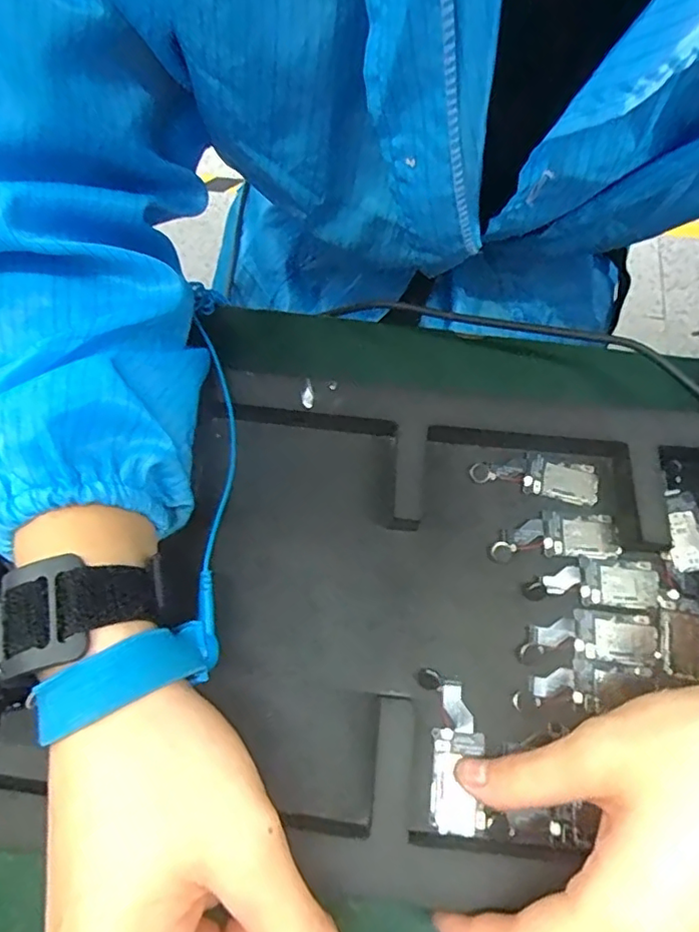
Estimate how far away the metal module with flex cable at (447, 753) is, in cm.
25.8
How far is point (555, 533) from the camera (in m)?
0.293
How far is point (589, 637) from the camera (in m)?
0.275
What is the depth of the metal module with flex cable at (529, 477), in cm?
30.9
